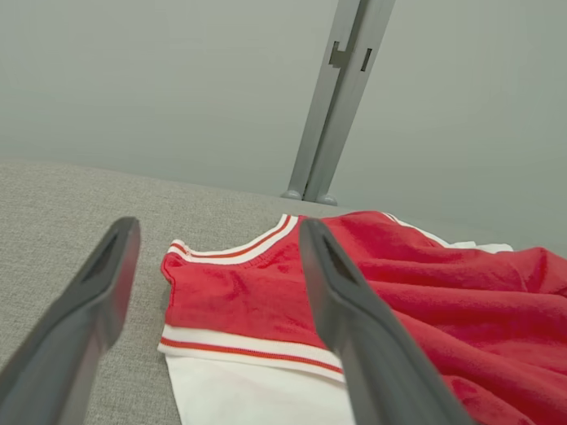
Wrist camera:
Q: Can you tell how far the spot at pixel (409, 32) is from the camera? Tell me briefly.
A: The distance from the camera to the spot at pixel (409, 32) is 63 cm.
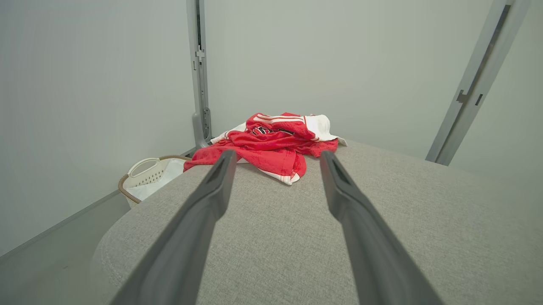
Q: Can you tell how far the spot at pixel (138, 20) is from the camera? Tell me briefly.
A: The distance from the camera to the spot at pixel (138, 20) is 61 cm.
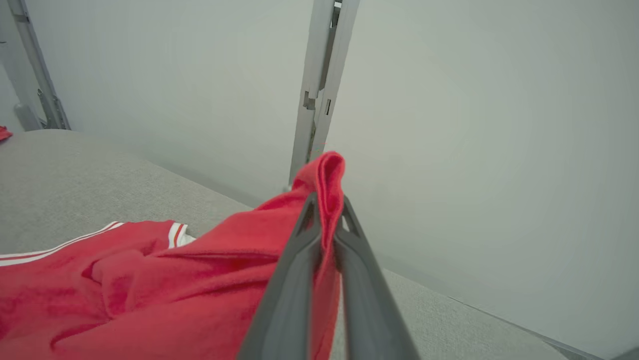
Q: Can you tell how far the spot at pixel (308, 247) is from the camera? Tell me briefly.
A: The distance from the camera to the spot at pixel (308, 247) is 8 cm.
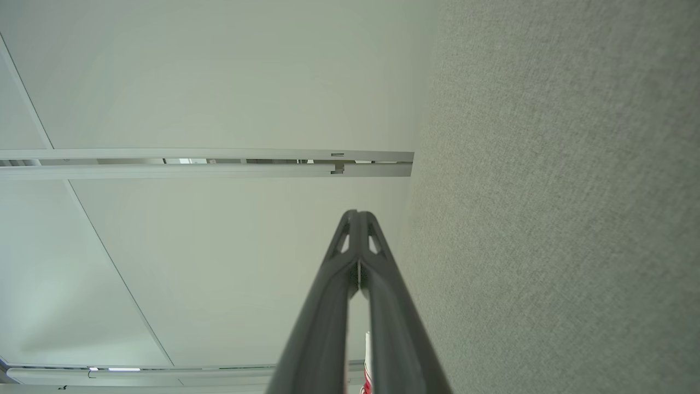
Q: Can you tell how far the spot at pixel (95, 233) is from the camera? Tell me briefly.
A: The distance from the camera to the spot at pixel (95, 233) is 70 cm.
